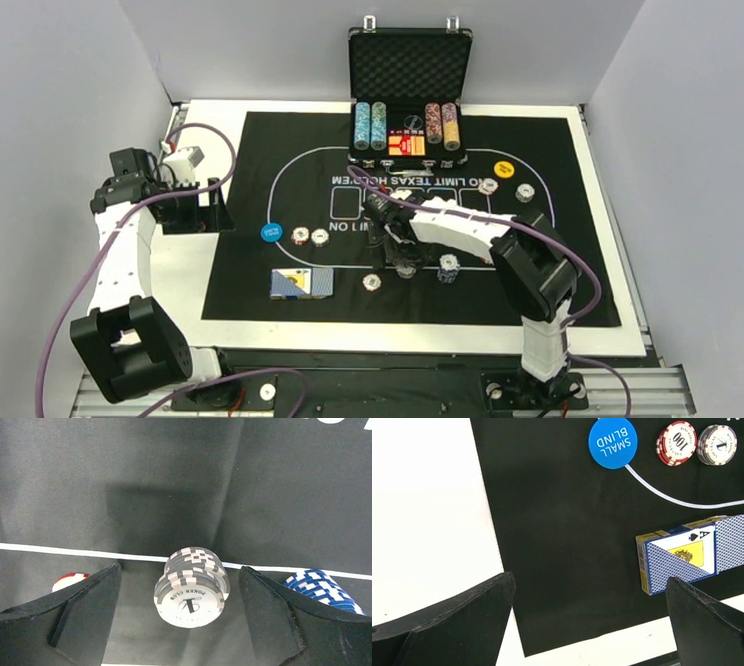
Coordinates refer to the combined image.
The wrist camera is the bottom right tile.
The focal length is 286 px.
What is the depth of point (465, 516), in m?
0.26
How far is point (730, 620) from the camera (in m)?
0.09
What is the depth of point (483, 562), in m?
0.27
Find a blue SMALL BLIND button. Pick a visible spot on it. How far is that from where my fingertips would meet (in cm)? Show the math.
Where the fingertips would meet: at (588, 582), depth ≈ 14.9 cm
Blue SMALL BLIND button: at (613, 441), depth ≈ 27.5 cm
Ahead = object depth - fingertip depth = 27.5 - 14.9 = 12.6 cm
Right of the fingertips ≈ 2.0 cm
Down from the fingertips ≈ -12.2 cm
Straight-line distance = sqrt(ahead^2 + right^2 + down^2) = sqrt(12.6^2 + 2.0^2 + (-12.2)^2) = 17.7 cm
